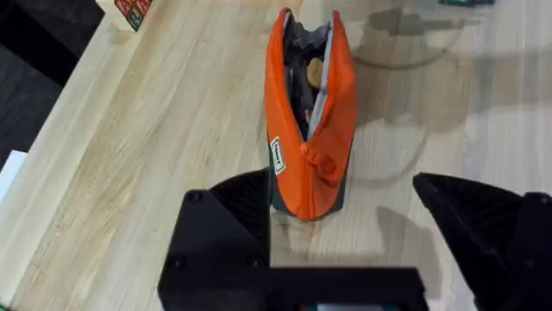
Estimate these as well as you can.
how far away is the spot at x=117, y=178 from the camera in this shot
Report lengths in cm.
Looks like 41 centimetres.
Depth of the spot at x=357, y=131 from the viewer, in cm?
Roughly 38 centimetres.
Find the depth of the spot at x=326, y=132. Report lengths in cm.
Approximately 29 centimetres.
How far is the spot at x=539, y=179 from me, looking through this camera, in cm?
The spot at x=539, y=179 sits about 33 centimetres away.
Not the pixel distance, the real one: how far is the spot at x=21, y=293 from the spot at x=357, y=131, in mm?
I get 443 millimetres.
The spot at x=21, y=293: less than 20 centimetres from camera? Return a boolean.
false
